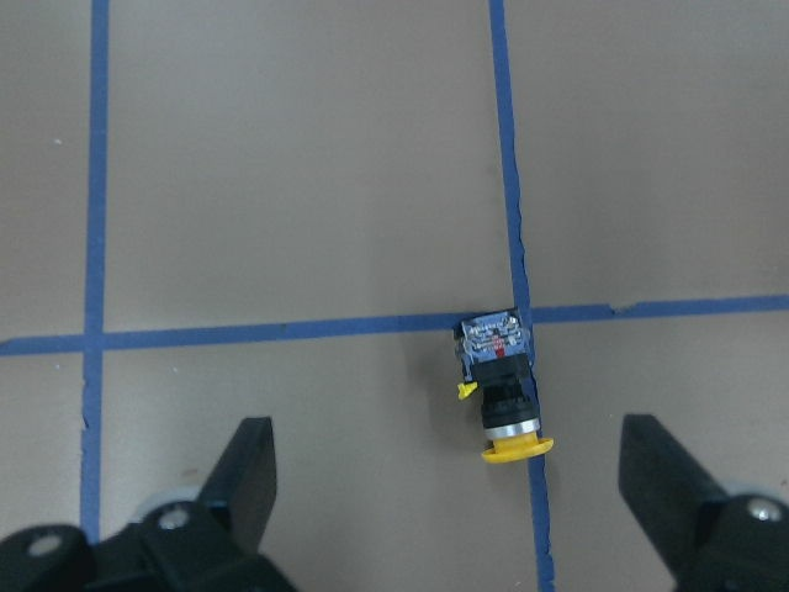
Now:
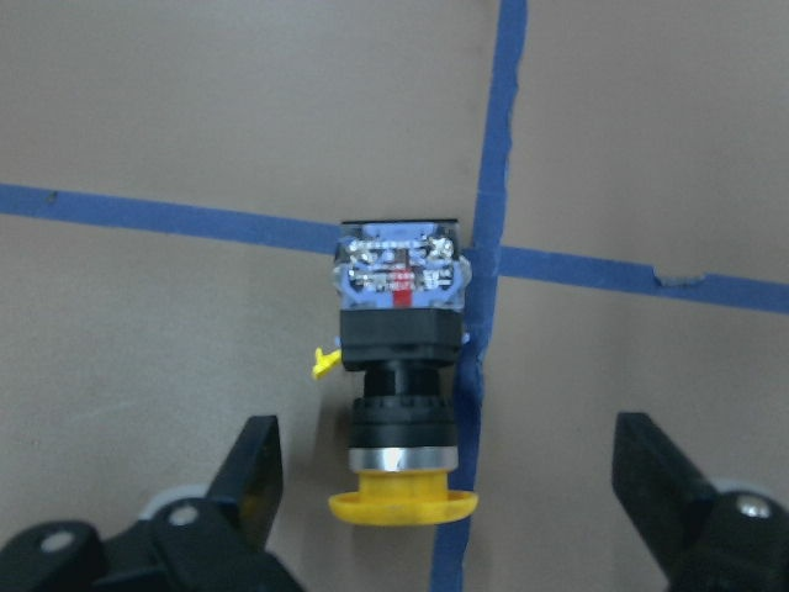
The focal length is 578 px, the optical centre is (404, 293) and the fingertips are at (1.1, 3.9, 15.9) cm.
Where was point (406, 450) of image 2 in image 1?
[515, 425]
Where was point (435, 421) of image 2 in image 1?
[528, 408]
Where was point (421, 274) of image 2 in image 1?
[506, 338]
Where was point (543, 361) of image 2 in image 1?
[563, 365]
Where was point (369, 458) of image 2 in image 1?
[497, 432]
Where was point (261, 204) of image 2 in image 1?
[400, 309]
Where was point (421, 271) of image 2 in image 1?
[506, 337]
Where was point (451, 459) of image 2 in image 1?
[536, 424]
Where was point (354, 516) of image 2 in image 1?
[495, 460]
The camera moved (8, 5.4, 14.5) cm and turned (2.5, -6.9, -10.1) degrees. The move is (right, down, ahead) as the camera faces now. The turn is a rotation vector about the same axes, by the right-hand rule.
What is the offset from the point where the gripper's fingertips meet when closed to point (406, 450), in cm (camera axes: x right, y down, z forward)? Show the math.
Same point in image 1: (515, 425)
Lens distortion: small
Without the rotation = (515, 425) rotated by (-2.5, 6.9, 10.1) degrees = (562, 480)
Parallax in x = 562 − 406 = 156 px
Pixels from centre = 562 − 404 = 158 px
Depth = (focal length × move right − pixels from centre × move ahead) / parallax = (578 × 8 − 158 × 14.5) / 156 = (4624 − 2291) / 156 = 2333 / 156 = 15.0 cm
Right of the camera = (x − centre x) × depth / focal length = (406 − 404) × 15.0 / 578 = 0.1 cm
Down from the camera = (y − centre y) × depth / focal length = (450 − 293) × 15.0 / 578 = 4.1 cm
From the fingertips = (right, down, depth) − fingertips = (0.1, 4.1, 15.0) − (1.1, 3.9, 15.9) = (-1.0, 0.2, -0.9) cm
Would the fingertips close on that exact spot? yes
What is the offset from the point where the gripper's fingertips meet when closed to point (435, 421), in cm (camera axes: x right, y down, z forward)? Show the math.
Same point in image 1: (528, 408)
Lens distortion: small
Without the rotation = (528, 408) rotated by (-2.5, 6.9, 10.1) degrees = (579, 466)
Parallax in x = 579 − 435 = 144 px
Pixels from centre = 579 − 404 = 175 px
Depth = (focal length × move right − pixels from centre × move ahead) / parallax = (578 × 8 − 175 × 14.5) / 144 = (4624 − 2537.5) / 144 = 2086.5 / 144 = 14.5 cm
Right of the camera = (x − centre x) × depth / focal length = (435 − 404) × 14.5 / 578 = 0.8 cm
Down from the camera = (y − centre y) × depth / focal length = (421 − 293) × 14.5 / 578 = 3.2 cm
From the fingertips = (right, down, depth) − fingertips = (0.8, 3.2, 14.5) − (1.1, 3.9, 15.9) = (-0.3, -0.7, -1.4) cm
Would the fingertips close on that exact spot? yes
